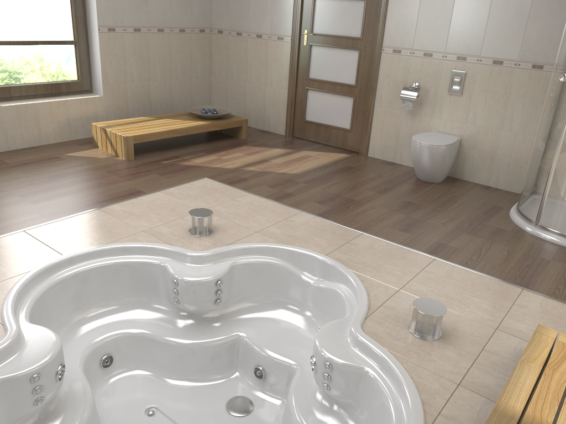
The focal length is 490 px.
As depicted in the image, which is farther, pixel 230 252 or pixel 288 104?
pixel 288 104

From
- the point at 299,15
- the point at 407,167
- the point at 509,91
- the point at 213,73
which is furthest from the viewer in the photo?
the point at 213,73

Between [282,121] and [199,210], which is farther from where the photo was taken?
[282,121]

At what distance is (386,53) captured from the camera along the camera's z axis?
4.59 meters

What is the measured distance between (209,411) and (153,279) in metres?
0.80

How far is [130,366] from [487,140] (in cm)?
335

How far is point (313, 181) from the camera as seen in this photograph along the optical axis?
414 cm

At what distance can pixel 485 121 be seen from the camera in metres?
4.20

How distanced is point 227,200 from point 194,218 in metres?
0.64

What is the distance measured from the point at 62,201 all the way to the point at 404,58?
316 cm

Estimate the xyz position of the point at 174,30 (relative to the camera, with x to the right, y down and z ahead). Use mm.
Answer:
(-1207, -2024, 5446)

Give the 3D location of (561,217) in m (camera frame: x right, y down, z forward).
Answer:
(1.84, 0.03, 3.24)

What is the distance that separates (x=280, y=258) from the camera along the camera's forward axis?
2946 mm

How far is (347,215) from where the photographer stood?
3.49 metres

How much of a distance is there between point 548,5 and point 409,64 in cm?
117

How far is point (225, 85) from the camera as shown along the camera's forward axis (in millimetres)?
5961

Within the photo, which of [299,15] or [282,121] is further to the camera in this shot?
[282,121]

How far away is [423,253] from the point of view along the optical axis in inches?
118

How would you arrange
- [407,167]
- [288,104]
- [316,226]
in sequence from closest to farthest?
[316,226] → [407,167] → [288,104]

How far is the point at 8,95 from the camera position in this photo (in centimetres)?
443

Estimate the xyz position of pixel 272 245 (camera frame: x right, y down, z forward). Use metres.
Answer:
(-0.06, 0.20, 2.94)

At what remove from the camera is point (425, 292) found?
258cm

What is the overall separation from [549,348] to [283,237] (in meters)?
1.60
